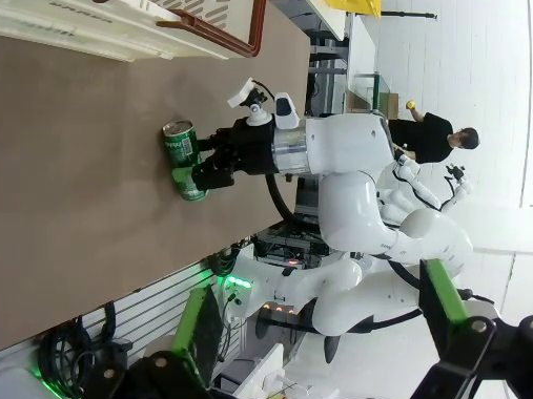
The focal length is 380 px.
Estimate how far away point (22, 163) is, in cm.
34.0
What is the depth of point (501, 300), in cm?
430.7
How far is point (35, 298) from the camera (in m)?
0.358
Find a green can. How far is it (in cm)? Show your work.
Position in the image: (181, 141)
Opposite edges: (177, 121), (184, 166)
Span in the image = √((184 - 177)² + (166 - 121)²) = 46 px
Physical span ≈ 7.3 cm
Distance = focal length × physical span / span in the image = 380 × 7.3 / 46 = 60.3 cm
